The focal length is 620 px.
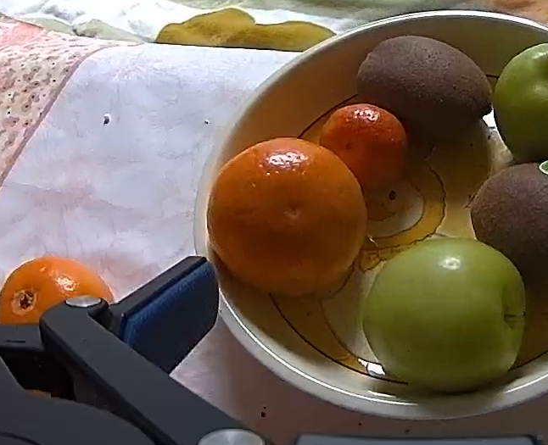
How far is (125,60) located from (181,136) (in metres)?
0.099

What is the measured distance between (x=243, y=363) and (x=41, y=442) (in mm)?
206

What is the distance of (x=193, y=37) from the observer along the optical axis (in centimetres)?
70.7

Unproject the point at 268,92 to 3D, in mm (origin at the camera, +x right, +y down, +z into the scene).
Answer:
(-3, -62, 300)

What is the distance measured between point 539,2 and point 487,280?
0.477 metres

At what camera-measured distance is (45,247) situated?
0.335 m

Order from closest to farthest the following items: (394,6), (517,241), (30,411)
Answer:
(30,411), (517,241), (394,6)

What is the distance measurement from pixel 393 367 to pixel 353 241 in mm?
54

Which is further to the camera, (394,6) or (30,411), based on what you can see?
(394,6)

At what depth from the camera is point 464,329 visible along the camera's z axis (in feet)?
0.623

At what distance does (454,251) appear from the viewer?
0.202 m

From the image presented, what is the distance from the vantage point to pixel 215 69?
37.8cm

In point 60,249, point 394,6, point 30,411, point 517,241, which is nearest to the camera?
point 30,411

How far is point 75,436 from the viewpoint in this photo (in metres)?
0.064

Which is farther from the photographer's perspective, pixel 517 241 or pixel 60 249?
pixel 60 249

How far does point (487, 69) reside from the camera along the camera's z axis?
0.290m

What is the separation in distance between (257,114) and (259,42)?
382 mm

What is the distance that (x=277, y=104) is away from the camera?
0.305 m

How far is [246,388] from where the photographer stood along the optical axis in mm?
258

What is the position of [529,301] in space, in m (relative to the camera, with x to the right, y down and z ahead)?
(0.090, 0.030, 0.214)

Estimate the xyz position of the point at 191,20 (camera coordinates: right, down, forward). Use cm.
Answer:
(-10.5, -23.7, 73.2)

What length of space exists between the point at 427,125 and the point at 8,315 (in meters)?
0.205
